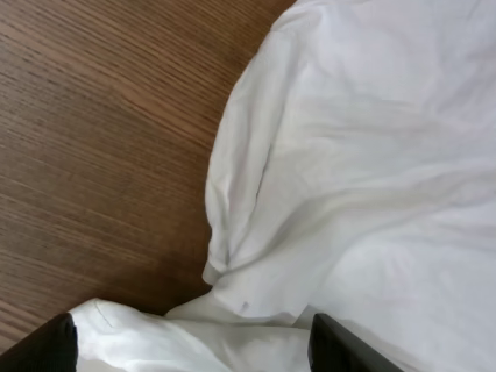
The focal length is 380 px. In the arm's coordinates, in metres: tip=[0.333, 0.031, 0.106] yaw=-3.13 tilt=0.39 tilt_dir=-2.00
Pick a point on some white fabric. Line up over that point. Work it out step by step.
White fabric: at (388, 190)
Going straight down, the gripper lands at: (157, 235)
Offset right in the picture ≈ 0.142 m
Offset up in the picture ≈ 0.025 m
Picture right, in the arm's axes = (cos(yaw), sin(yaw)) = (cos(-3.13), sin(-3.13)) = (-1.000, -0.012)
Picture up, in the arm's axes = (-sin(yaw), cos(yaw)) = (0.012, -1.000)
Move = offset right × picture right + offset up × picture up = 0.142 × (-1.000, -0.012) + 0.025 × (0.012, -1.000) = (-0.142, -0.027) m
Target = tip + move = (0.333, 0.031) + (-0.142, -0.027) = (0.191, 0.004) m
Length of the move = √((-0.142)² + (-0.027)²) = 0.145 m
Lined up before the move (within 0.02 m)? 0.145 ≥ 0.02, so no
